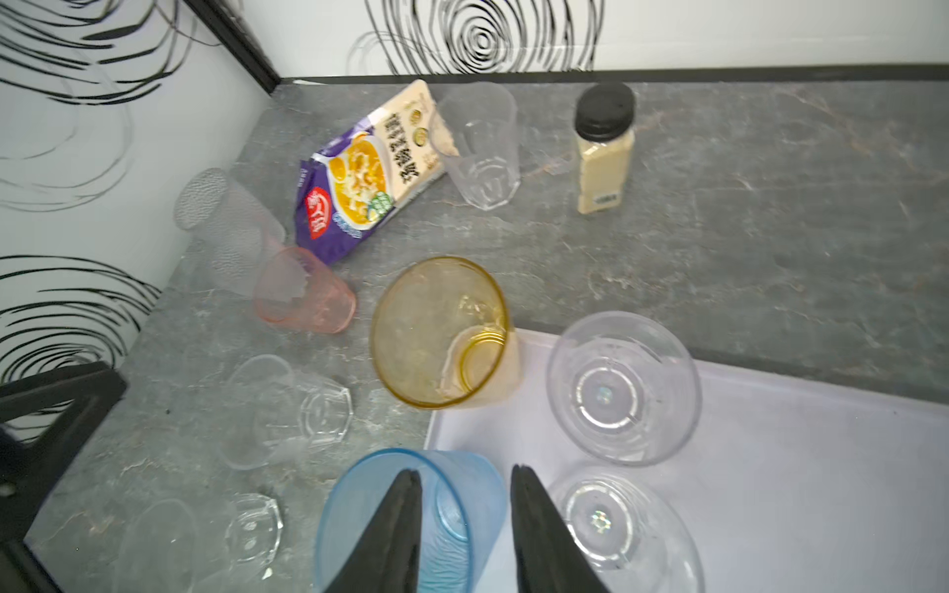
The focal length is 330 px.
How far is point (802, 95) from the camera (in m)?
0.31
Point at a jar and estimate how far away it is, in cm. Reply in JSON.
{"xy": [608, 102], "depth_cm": 24.4}
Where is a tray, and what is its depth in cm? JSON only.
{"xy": [805, 483], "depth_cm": 22.3}
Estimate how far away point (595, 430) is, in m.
0.27
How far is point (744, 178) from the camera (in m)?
0.30
